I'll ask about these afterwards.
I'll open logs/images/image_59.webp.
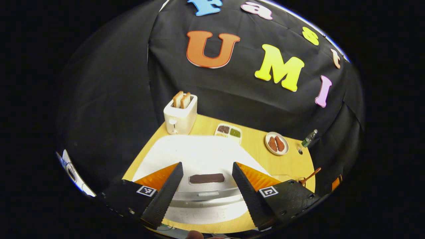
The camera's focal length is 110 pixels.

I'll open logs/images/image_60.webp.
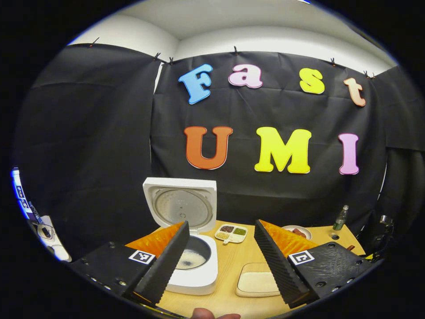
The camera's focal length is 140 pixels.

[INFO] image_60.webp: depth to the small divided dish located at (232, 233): 615 mm
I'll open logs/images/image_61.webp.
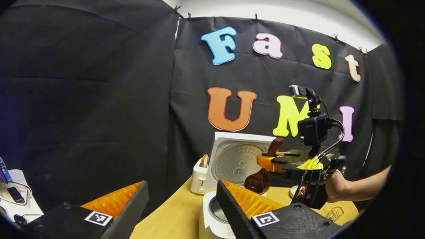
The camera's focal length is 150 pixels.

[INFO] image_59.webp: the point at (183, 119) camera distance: 421 mm
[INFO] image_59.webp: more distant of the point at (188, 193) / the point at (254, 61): The point at (254, 61)
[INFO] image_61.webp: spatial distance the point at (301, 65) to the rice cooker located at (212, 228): 1107 mm
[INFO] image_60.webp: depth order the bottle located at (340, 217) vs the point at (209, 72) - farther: The point at (209, 72)
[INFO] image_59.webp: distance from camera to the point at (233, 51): 480 mm
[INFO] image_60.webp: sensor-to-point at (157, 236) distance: 102 mm
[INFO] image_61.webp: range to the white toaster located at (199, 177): 607 mm
